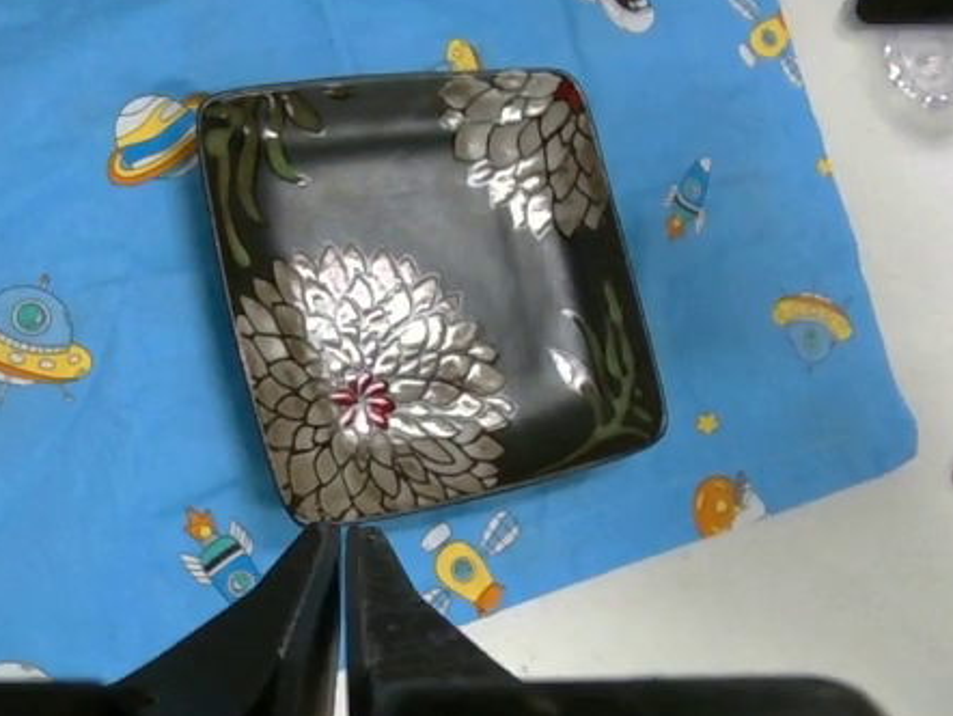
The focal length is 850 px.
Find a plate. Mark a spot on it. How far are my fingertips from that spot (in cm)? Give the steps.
Where the fingertips would meet: pixel (339, 539), depth ≈ 14.9 cm
Plate: pixel (436, 305), depth ≈ 39.0 cm
Ahead = object depth − fingertip depth = 39.0 − 14.9 = 24.1 cm
Right of the fingertips ≈ 3.5 cm
Down from the fingertips ≈ -8.2 cm
Distance = √(ahead² + right² + down²) = √(24.1² + 3.5² + (-8.2)²) = 25.7 cm
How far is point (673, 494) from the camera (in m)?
0.426
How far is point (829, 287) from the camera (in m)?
0.475
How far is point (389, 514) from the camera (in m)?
0.351
